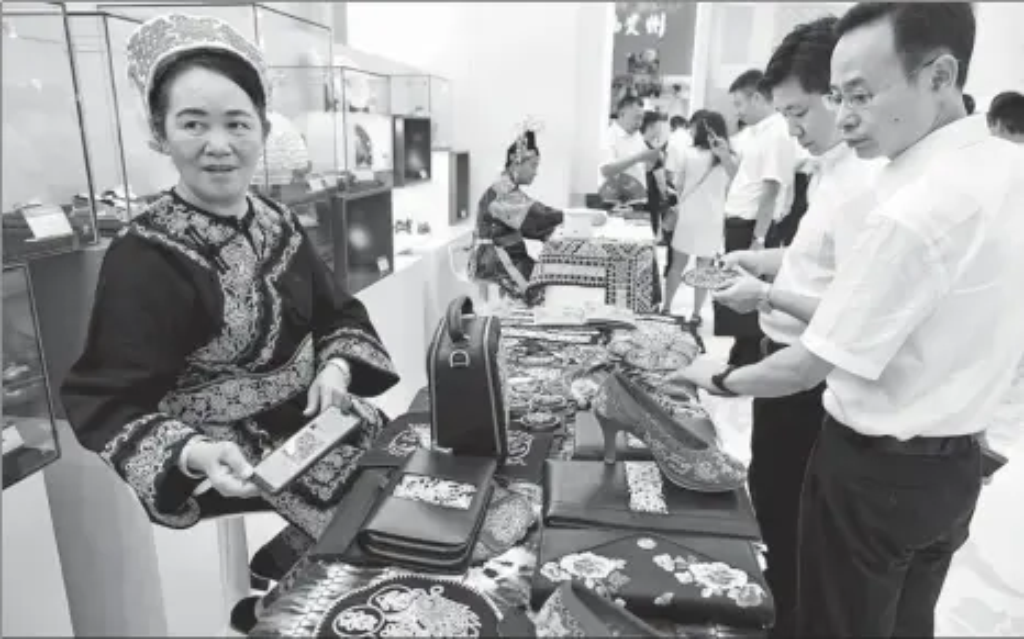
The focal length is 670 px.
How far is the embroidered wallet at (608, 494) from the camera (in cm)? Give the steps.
Edges: (543, 490), (753, 505)
Actual span across the view: about 35.1 cm
Span in the image = sqrt((753 - 543)^2 + (505 - 490)^2) = 211 px
Distance = focal length * actual span / span in the image = 670 * 35.1 / 211 = 111.5 cm
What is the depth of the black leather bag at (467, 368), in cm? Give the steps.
Edges: (461, 296), (471, 455)
Actual span across the view: about 30.6 cm
Span in the image = sqrt((471 - 461)^2 + (455 - 296)^2) = 159 px
Distance = focal length * actual span / span in the image = 670 * 30.6 / 159 = 128.9 cm
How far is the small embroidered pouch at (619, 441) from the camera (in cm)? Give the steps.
Edges: (572, 455), (651, 456)
Actual span across the view: about 16.3 cm
Span in the image = sqrt((651 - 572)^2 + (456 - 455)^2) = 79 px
Distance = focal length * actual span / span in the image = 670 * 16.3 / 79 = 138.2 cm
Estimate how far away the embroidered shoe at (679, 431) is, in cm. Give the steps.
Edges: (606, 375), (734, 491)
Actual span across the view: about 31.1 cm
Span in the image = sqrt((734 - 606)^2 + (491 - 375)^2) = 173 px
Distance = focal length * actual span / span in the image = 670 * 31.1 / 173 = 120.4 cm
